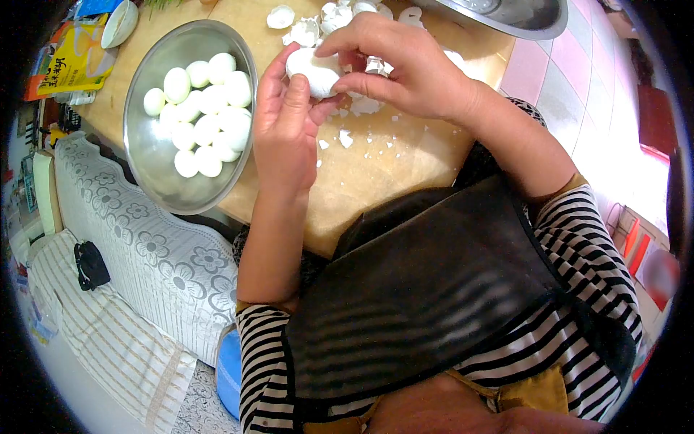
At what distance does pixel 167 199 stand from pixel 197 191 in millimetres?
50

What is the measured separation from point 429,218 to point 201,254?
0.661m

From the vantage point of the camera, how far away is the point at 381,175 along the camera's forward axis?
32.0 centimetres

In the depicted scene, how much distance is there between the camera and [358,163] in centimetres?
31.5

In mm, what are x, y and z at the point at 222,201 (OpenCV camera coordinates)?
(-206, -5, 340)

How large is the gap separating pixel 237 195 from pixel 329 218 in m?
0.160

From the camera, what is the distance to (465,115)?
16.4 cm

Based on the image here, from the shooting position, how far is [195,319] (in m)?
0.529

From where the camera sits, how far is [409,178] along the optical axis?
0.319 metres

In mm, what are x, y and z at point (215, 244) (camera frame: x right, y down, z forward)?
(-427, 131, 647)

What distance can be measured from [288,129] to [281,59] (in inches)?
2.88

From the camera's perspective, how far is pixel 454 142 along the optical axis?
29.5 centimetres

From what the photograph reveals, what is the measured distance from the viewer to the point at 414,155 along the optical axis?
30.7 cm

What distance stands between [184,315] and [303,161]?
72.8 centimetres

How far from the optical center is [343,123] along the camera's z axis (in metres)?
0.293

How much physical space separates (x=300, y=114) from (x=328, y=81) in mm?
40

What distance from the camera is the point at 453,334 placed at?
0.148 metres

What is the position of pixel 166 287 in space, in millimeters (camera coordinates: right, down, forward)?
(-558, 259, 498)
